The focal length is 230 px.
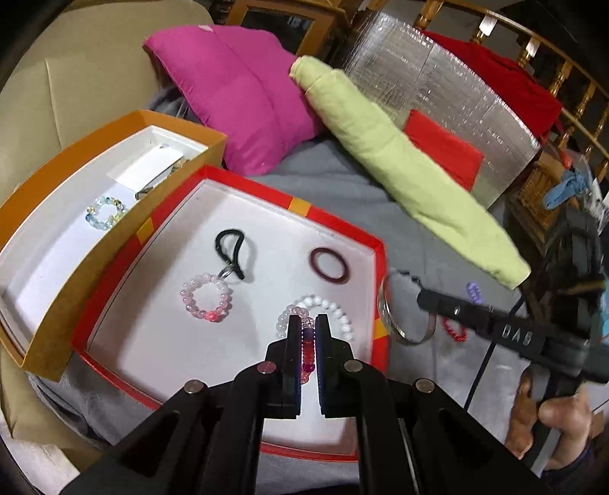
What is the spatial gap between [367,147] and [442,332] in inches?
14.28

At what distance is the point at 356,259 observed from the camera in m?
0.305

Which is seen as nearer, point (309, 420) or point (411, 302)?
point (309, 420)

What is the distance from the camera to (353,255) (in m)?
0.305

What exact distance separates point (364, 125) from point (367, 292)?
0.324 meters

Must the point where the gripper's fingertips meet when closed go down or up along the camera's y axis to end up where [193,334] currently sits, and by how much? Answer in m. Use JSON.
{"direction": "down", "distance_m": 0.029}

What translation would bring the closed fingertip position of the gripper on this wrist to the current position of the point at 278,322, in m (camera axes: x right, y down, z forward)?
(-0.023, 0.022, 0.083)

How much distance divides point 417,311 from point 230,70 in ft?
1.598

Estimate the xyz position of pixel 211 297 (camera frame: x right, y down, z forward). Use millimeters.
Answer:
(-86, 34, 204)

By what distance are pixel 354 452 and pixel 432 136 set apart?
3.514 ft

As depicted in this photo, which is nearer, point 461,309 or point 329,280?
point 461,309

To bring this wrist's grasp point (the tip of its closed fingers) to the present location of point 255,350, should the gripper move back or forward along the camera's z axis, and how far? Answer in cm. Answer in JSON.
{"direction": "forward", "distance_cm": 6.0}

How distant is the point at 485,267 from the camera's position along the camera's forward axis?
0.513 meters

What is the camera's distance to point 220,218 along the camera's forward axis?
26.2 centimetres

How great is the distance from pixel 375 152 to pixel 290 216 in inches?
10.05

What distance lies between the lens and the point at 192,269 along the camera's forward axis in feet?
0.698

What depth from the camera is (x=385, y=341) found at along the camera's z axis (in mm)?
211

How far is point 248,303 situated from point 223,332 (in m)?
0.038

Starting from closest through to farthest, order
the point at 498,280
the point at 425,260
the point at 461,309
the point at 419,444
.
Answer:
the point at 419,444, the point at 461,309, the point at 425,260, the point at 498,280

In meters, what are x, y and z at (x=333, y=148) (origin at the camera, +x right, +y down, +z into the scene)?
(0.064, -0.248, 0.470)

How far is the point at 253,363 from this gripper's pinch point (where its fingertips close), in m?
0.086

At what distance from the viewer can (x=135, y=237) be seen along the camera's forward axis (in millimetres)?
181

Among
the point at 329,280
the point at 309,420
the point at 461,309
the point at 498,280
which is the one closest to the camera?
the point at 461,309

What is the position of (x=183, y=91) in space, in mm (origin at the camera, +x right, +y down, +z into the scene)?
(-201, -282, 274)

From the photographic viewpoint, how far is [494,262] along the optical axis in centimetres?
50.8

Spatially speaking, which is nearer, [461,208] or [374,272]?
[374,272]

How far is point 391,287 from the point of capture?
31.1 centimetres
